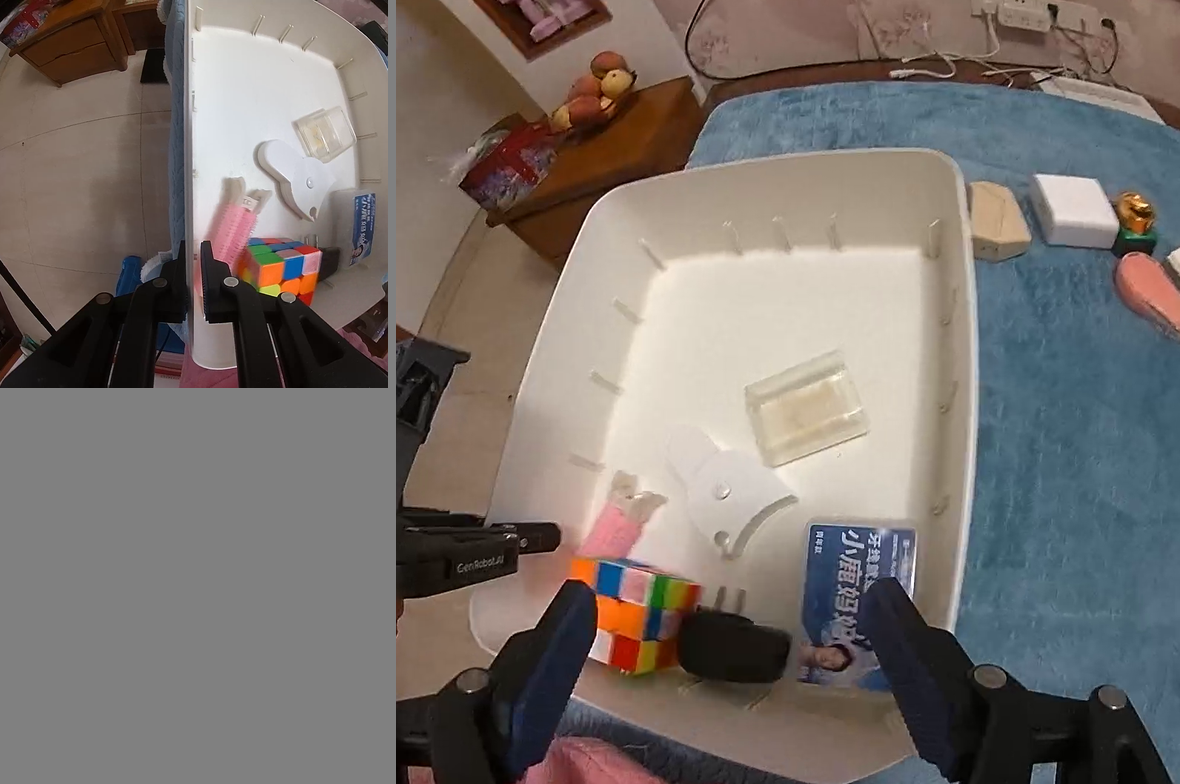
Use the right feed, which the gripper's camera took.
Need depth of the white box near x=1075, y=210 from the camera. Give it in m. I'd estimate 0.266 m.
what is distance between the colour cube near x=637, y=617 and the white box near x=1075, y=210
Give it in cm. 38.6 cm
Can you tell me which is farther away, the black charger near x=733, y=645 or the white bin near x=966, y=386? The black charger is the farther one.
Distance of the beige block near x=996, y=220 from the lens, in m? It's roughly 0.284 m from the lens.
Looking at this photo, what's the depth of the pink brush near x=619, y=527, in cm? Estimated at 27.4 cm.
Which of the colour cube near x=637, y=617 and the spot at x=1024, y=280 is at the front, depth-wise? The colour cube near x=637, y=617 sits closer.
